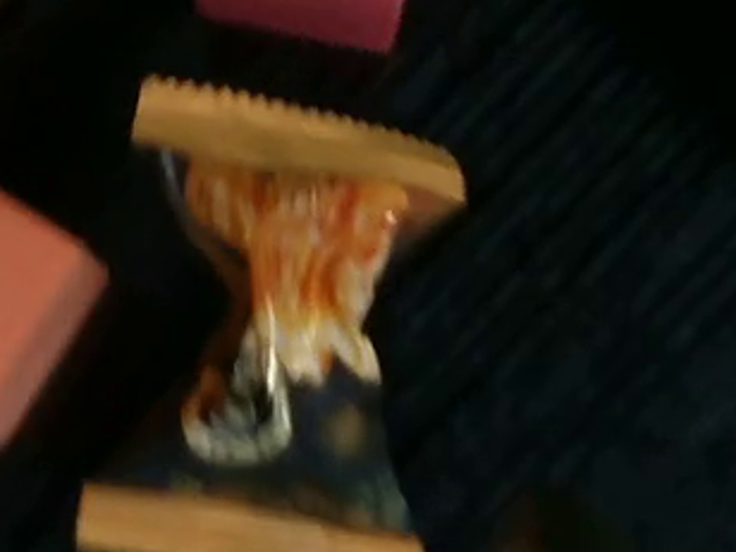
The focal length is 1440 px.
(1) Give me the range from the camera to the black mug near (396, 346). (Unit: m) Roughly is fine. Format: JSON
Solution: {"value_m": null}
